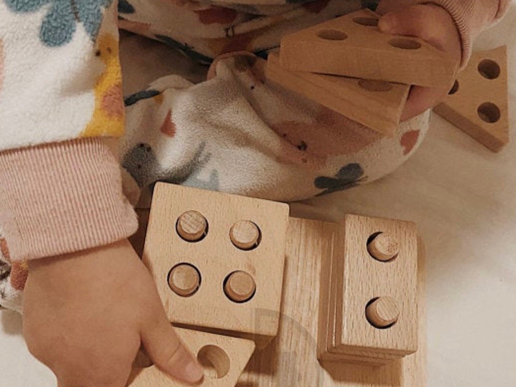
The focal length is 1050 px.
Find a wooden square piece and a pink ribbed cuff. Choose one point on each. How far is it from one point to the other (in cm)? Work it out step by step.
Wooden square piece: at (217, 259), depth ≈ 47.5 cm
Pink ribbed cuff: at (58, 198), depth ≈ 42.4 cm
Difference in the image plane ≈ 6.7 cm
Depth difference = 47.5 − 42.4 = 5.1 cm
Distance = √(difference in the image plane² + depth difference²) = √(6.7² + 5.1²) = 8.4 cm
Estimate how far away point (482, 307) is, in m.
0.565
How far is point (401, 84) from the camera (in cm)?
46.5
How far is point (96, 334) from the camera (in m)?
0.437
